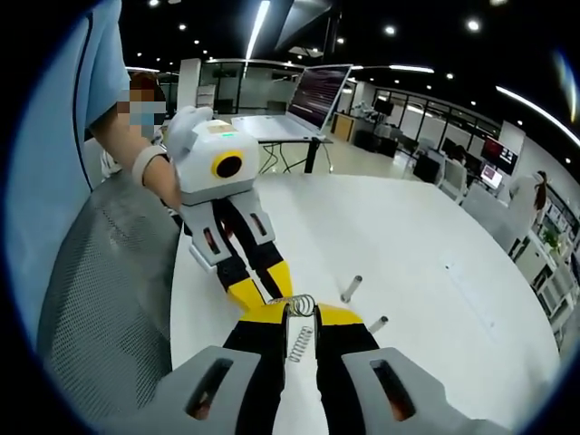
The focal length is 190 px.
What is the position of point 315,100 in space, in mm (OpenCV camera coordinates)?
(57, -390, 529)

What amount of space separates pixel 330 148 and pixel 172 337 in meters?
4.186

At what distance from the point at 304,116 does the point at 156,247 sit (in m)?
0.580

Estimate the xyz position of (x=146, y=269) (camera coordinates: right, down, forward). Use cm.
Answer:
(-24.3, 7.8, 23.0)

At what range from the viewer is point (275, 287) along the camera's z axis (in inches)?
6.85

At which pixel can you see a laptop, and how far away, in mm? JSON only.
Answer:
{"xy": [313, 95], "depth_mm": 547}

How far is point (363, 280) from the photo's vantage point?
31.9 centimetres

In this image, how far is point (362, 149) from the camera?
14.376 ft

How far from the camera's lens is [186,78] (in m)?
3.914

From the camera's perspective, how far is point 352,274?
328mm

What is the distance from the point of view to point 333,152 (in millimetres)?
3620

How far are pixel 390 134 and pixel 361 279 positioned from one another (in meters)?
5.268

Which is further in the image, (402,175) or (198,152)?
(402,175)

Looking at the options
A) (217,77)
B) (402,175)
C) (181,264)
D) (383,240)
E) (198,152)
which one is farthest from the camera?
(217,77)

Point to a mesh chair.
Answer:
[100, 273]

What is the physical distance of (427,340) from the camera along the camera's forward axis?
0.729 ft

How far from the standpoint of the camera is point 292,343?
0.215 meters

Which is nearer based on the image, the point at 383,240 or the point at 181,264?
the point at 181,264

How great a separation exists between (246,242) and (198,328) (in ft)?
0.495
